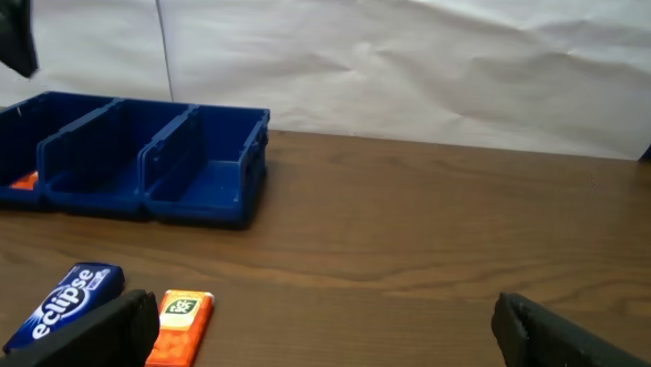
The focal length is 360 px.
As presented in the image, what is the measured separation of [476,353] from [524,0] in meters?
0.449

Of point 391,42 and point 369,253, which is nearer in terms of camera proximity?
point 369,253

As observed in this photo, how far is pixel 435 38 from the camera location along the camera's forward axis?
1.661 ft

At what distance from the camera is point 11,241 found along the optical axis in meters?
0.347

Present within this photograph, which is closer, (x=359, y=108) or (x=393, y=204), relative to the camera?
(x=393, y=204)

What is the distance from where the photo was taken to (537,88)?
1.756ft

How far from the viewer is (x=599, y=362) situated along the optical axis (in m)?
0.063

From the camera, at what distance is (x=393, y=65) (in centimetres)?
53.0

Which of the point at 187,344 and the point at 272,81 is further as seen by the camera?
the point at 272,81

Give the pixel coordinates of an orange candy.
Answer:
(178, 315)

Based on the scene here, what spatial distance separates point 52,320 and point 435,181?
43.4 centimetres

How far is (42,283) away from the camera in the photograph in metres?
0.307

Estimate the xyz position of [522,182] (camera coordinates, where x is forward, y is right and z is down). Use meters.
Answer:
(0.515, 0.282, -0.002)

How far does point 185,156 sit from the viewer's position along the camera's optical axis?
1.395ft

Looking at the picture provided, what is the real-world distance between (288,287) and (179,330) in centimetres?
9.7

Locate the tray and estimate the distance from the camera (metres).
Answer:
(143, 162), 0.346 metres

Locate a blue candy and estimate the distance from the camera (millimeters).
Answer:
[66,302], 259 millimeters

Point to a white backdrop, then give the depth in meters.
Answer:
[421,57], 0.521 meters

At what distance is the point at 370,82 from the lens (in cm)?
54.6

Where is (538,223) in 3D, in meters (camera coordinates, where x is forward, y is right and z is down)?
(0.430, 0.256, 0.048)

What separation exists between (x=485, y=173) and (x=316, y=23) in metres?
0.326
